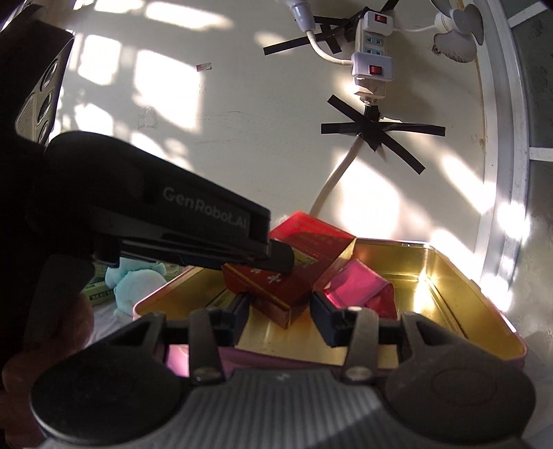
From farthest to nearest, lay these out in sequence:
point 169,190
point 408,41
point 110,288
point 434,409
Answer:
1. point 408,41
2. point 110,288
3. point 169,190
4. point 434,409

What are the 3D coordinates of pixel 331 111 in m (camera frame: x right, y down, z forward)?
(0.082, -0.219, 0.401)

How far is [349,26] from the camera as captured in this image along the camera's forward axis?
0.33 metres

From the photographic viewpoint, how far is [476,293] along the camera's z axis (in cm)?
20.6

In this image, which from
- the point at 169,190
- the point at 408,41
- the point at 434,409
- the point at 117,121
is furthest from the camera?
the point at 117,121

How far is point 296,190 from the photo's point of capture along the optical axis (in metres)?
0.45

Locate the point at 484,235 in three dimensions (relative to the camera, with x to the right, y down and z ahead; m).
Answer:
(0.400, -0.006, 0.399)

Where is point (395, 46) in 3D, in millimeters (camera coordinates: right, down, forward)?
(209, -357, 346)

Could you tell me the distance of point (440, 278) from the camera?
0.33 meters

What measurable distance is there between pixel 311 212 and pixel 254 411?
16.47 inches

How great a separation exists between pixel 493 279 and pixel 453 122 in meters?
0.32

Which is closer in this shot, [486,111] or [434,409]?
[434,409]

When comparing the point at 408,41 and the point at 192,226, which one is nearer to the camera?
the point at 192,226

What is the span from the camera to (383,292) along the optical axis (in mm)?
267

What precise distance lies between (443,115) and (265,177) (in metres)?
0.36

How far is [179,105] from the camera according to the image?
1.389 ft

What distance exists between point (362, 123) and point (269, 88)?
0.574 ft

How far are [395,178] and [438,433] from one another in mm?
446

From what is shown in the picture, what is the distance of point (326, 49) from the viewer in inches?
14.51

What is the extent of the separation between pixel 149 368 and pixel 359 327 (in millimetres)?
67

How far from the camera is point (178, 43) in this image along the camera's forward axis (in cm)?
38.3

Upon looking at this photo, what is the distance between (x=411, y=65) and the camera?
0.35 m

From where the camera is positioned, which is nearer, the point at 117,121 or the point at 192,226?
the point at 192,226
